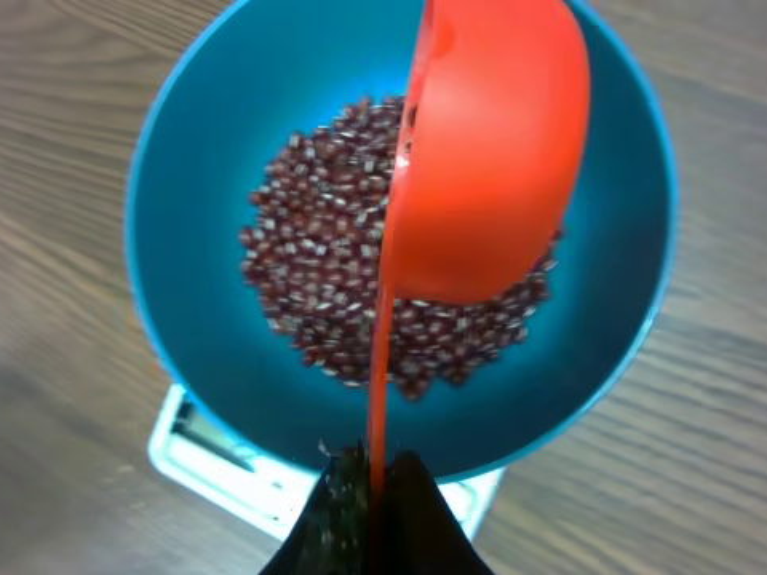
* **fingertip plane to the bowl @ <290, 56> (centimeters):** 13.8
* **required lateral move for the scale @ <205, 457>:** left
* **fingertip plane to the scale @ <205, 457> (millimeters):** 116
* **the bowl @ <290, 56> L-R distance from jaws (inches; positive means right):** -1.5
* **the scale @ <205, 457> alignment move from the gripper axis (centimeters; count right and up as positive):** [-8.8, -10.4]
